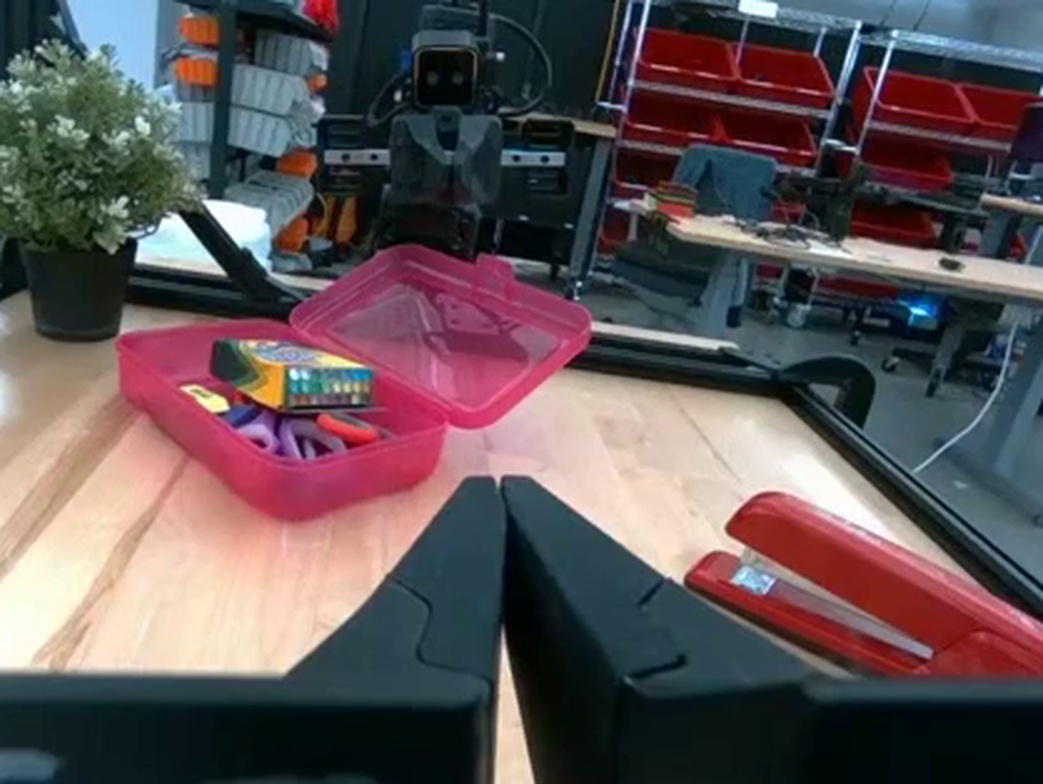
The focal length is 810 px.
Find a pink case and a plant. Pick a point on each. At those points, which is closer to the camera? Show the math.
Pink case: pixel (465, 335), depth ≈ 61.6 cm
Plant: pixel (58, 166), depth ≈ 55.2 cm
Depths: 55.2 < 61.6
Closer: plant
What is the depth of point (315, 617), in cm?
36.8
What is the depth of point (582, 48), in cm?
402.3
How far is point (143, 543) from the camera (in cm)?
40.2
